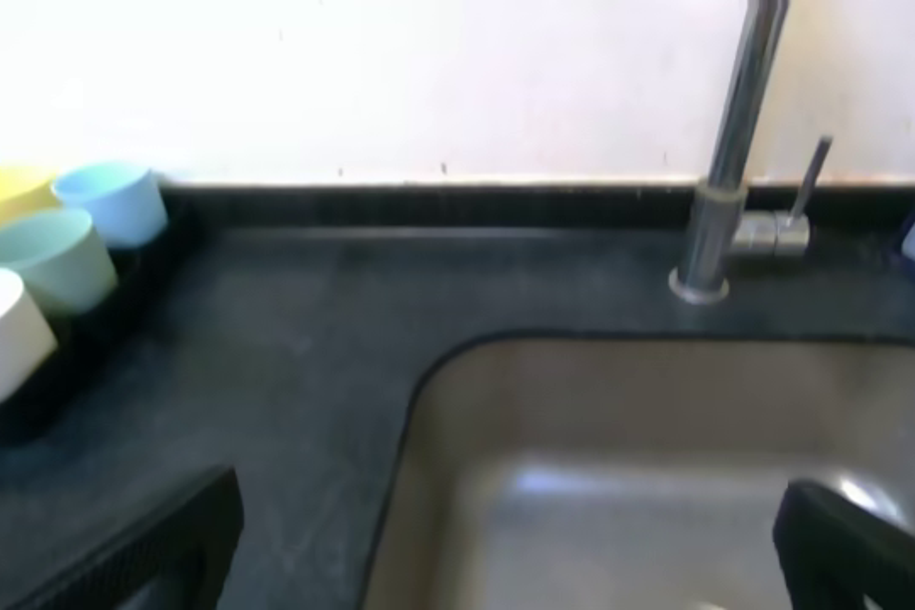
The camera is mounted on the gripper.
<question>find the forward offset of the tall metal tap at <741, 153> from the fingertips along the tool axis
Options: 47cm | 31cm | 21cm</question>
<answer>31cm</answer>
<question>For the tall metal tap at <741, 153>, what's the left/right correction for the gripper?
Options: 13cm to the left | 13cm to the right</question>
<answer>13cm to the right</answer>
